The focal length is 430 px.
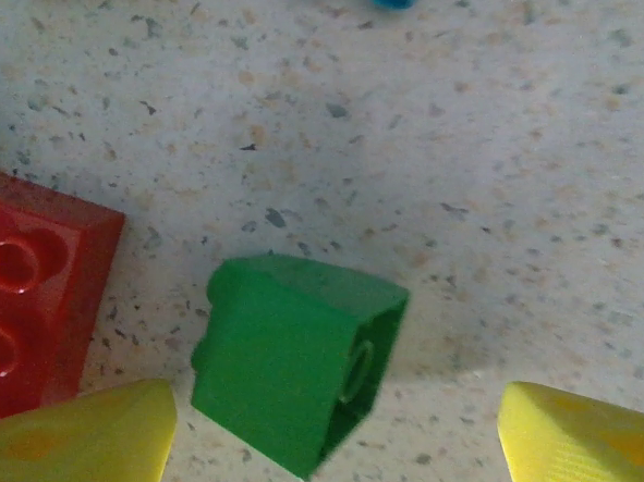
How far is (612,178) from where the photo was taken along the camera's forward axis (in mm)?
97

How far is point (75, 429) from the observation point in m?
0.07

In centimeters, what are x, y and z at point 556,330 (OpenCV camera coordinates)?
(5.9, 2.2, 10.4)

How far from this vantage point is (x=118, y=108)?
0.09m

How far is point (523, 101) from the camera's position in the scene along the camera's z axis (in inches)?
3.63

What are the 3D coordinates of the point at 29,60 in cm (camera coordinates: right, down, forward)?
(-5.7, -3.5, 8.4)

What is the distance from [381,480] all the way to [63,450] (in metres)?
0.08

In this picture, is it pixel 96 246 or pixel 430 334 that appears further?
pixel 430 334

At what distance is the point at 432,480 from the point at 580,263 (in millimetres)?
68

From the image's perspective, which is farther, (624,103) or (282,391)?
(624,103)

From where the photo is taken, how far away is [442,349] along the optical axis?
10.3 cm

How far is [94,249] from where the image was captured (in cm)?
8.2

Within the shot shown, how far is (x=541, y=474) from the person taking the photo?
0.07 meters

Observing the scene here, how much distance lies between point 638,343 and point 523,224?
0.05 metres

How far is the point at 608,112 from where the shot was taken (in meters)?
0.09

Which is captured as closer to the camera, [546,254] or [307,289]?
[307,289]

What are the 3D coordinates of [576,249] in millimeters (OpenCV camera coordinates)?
(61, 2, 100)

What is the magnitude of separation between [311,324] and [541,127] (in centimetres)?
6.8

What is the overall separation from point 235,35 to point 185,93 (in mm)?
15

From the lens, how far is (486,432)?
109 mm

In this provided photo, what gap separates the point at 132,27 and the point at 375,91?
0.05 metres
